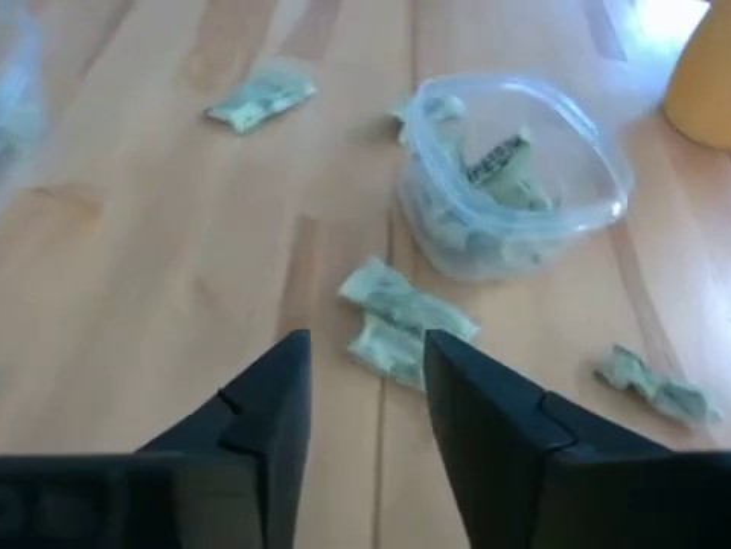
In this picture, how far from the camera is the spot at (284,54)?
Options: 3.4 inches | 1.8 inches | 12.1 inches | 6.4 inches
12.1 inches
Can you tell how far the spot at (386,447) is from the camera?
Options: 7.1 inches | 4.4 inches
7.1 inches
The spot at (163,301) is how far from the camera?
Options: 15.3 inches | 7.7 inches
7.7 inches
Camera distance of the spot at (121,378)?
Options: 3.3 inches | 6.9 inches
6.9 inches
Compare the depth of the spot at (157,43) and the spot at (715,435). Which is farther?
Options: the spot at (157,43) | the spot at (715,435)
the spot at (157,43)
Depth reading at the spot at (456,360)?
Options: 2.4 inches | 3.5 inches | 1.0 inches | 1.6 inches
3.5 inches
